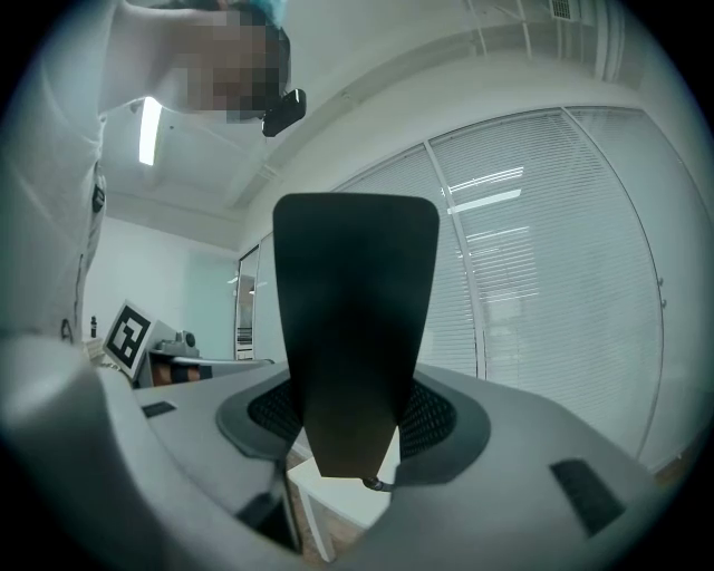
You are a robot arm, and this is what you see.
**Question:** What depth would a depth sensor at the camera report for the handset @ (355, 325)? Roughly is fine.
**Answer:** roughly 6 cm

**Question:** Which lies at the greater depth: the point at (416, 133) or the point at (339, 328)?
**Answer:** the point at (416, 133)

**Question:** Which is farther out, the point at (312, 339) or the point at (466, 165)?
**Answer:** the point at (466, 165)

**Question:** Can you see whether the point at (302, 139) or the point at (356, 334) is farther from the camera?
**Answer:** the point at (302, 139)

